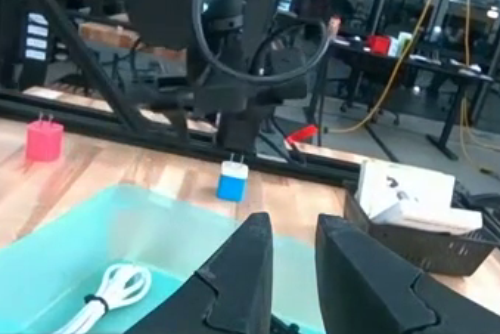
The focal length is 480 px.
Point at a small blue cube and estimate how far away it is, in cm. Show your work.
Pixel: (235, 172)
Opposite edges: (229, 200), (236, 163)
Apparent size = sqrt((236 - 229)**2 + (200 - 163)**2) = 38 px
Actual size ~ 4.6 cm
Depth = focal length * actual size / apparent size = 480 * 4.6 / 38 = 58.1 cm
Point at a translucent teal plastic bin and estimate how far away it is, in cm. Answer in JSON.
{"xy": [15, 294], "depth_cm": 30.4}
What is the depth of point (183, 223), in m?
0.406
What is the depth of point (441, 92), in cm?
447.7
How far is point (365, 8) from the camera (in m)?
4.360
